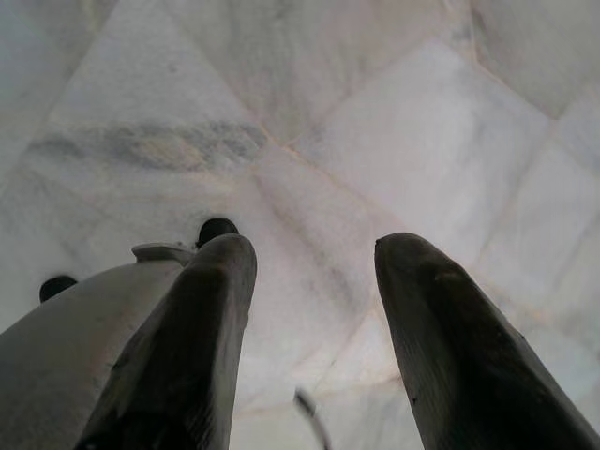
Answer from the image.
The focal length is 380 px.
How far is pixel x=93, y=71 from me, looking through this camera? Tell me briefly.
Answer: Estimated at 0.608 m.
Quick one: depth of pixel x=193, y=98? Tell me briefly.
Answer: It's about 0.617 m away.
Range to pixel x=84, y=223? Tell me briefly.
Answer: Estimated at 0.624 m.
